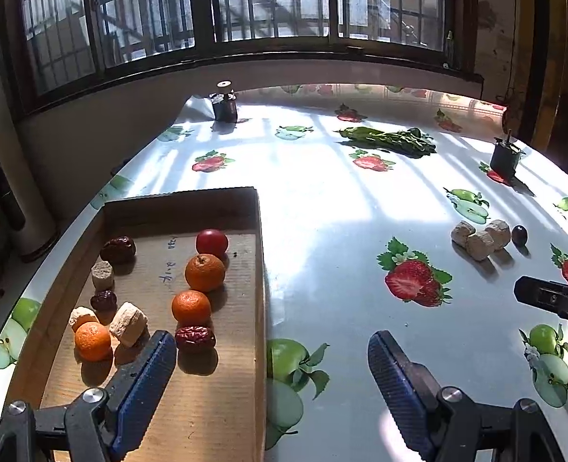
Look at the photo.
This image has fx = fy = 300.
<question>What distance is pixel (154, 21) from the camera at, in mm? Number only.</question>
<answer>1136</answer>
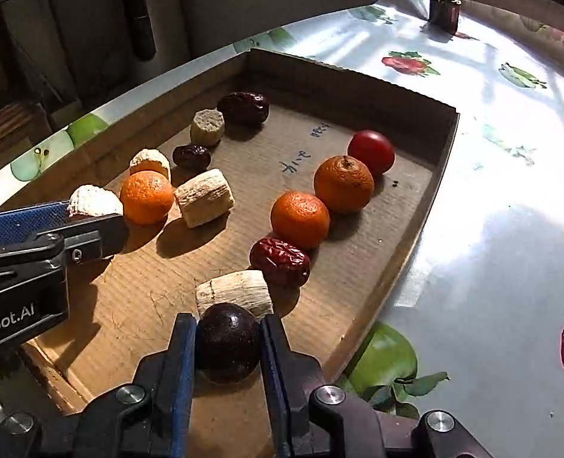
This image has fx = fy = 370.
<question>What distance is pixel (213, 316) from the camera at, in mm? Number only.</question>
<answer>112</answer>
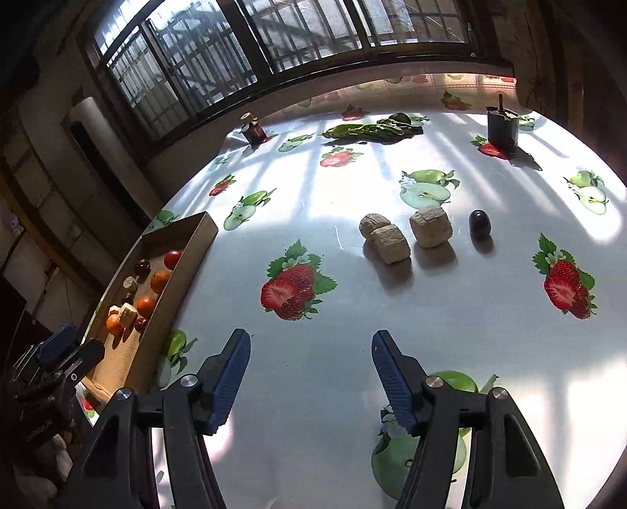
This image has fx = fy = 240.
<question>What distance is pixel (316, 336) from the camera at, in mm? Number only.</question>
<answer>184</answer>
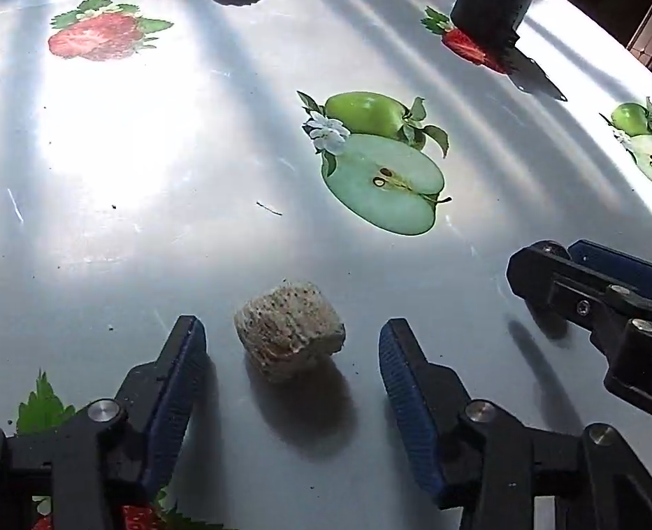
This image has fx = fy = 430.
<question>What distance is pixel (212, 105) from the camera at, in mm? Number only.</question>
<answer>180</answer>
